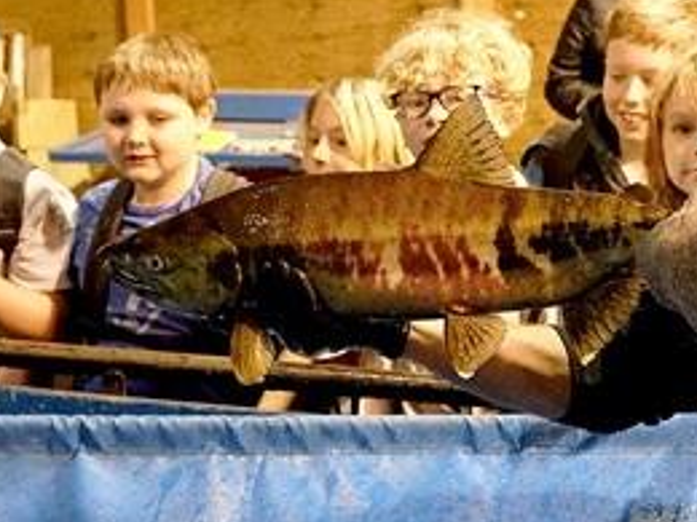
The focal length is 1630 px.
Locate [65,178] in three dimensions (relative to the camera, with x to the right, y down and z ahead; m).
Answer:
(-1.18, -0.35, 6.88)

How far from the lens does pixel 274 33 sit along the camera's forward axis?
7150mm

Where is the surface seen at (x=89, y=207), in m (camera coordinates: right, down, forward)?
(-0.50, -0.11, 3.20)

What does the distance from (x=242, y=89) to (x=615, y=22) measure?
13.1 ft

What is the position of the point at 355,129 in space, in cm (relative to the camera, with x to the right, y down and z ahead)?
(1, -26, 323)

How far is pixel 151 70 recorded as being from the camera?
10.2 feet

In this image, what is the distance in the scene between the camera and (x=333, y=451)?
240 cm

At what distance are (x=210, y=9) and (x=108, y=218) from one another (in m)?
4.21

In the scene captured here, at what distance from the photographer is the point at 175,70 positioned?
123 inches

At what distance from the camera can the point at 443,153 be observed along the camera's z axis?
1.59 meters

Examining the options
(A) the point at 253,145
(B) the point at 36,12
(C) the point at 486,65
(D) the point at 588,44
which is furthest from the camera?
(B) the point at 36,12

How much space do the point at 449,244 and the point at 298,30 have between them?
5.65 meters

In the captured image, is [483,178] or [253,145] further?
[253,145]

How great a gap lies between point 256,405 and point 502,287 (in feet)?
5.07

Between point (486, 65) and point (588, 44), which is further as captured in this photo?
point (588, 44)

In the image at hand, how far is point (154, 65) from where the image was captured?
3101mm

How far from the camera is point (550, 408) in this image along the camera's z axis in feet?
6.67

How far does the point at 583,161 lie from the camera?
3294mm

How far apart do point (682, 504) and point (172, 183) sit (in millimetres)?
1251

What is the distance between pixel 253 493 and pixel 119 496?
0.63ft

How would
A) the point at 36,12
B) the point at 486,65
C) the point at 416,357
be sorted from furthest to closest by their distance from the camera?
the point at 36,12 > the point at 486,65 > the point at 416,357

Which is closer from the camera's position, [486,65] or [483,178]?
[483,178]

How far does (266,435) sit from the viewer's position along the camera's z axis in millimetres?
2409
